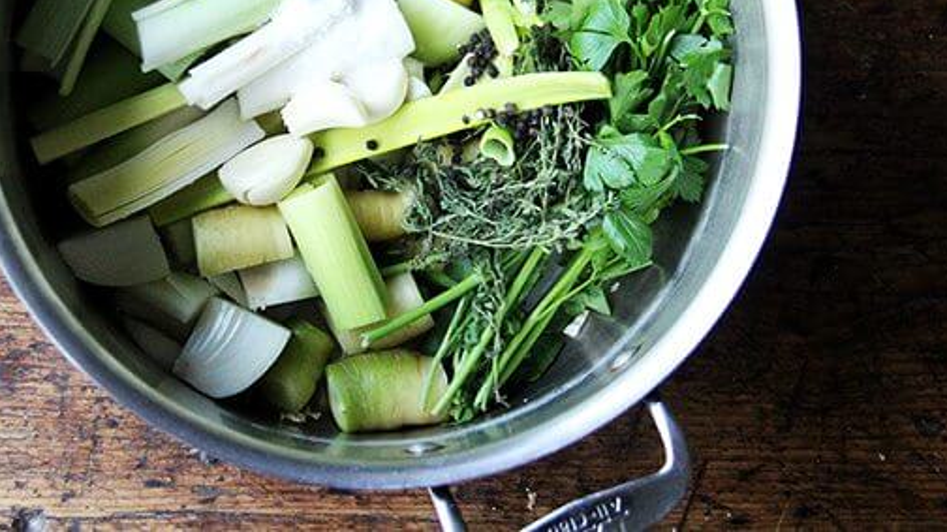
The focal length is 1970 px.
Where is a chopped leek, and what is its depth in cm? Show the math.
Location: (414, 128)
Endpoints: (151, 211), (602, 76)
Apparent size = √((602 − 151)² + (211 − 76)²) = 471 px
Physical size ≈ 16.7 cm
Distance from the camera = focal length × physical size ÷ apparent size = 1970 × 16.7 ÷ 471 = 69.8 cm
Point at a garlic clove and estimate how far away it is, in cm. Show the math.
Location: (267, 170)
Endpoints: (226, 190), (312, 147)
Apparent size = √((312 − 226)² + (190 − 147)²) = 96 px
Physical size ≈ 3.4 cm
Distance from the camera = focal length × physical size ÷ apparent size = 1970 × 3.4 ÷ 96 = 69.8 cm
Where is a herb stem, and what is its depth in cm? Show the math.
Location: (419, 311)
Endpoints: (361, 343), (481, 279)
Apparent size = √((481 − 361)² + (343 − 279)²) = 136 px
Physical size ≈ 4.8 cm
Distance from the camera = focal length × physical size ÷ apparent size = 1970 × 4.8 ÷ 136 = 69.5 cm
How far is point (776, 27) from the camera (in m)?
0.655
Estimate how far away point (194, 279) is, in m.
0.708
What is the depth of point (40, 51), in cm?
68.6
